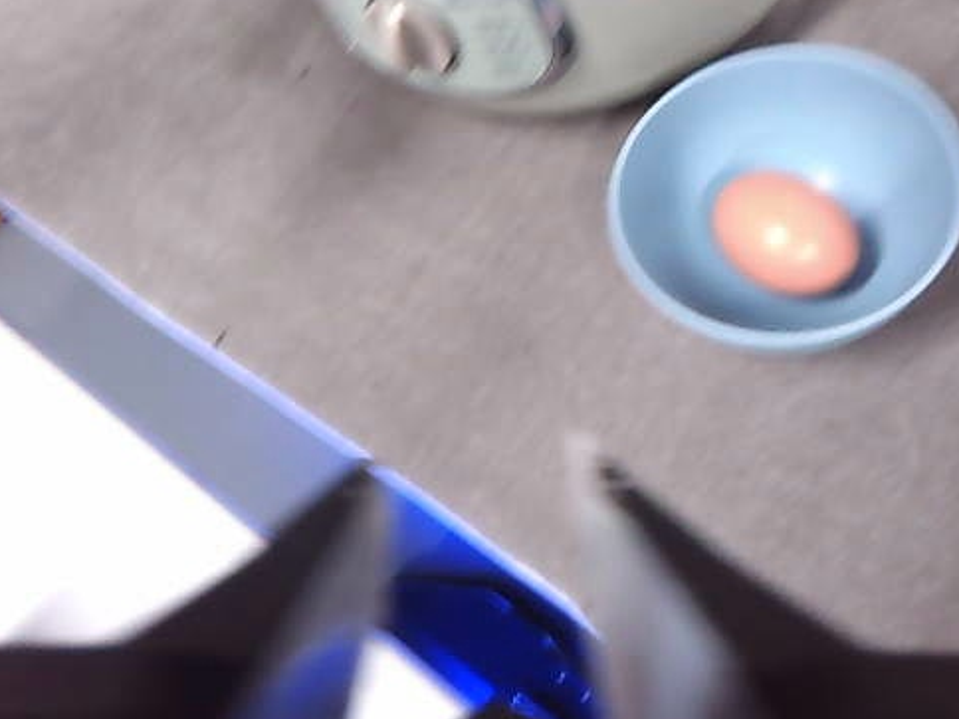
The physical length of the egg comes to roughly 5.7 cm.
